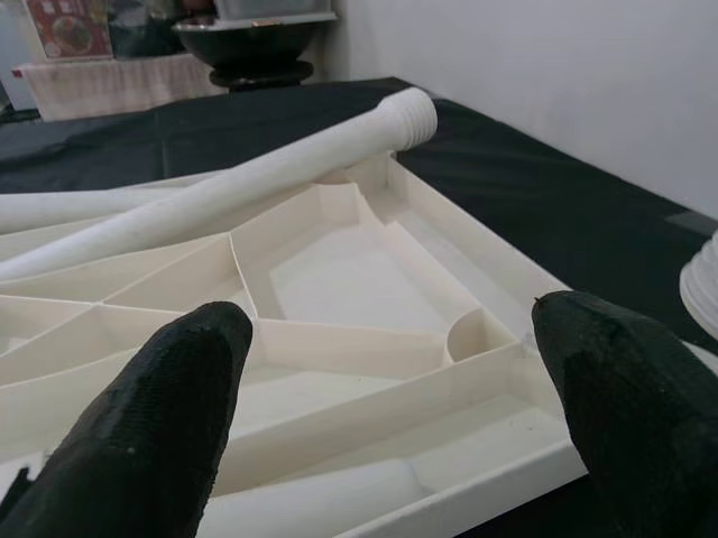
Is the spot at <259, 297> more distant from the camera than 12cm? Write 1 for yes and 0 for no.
1
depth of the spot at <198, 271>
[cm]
29.4cm
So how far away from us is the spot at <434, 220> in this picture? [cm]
34.6cm
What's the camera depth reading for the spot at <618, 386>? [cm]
7.0cm
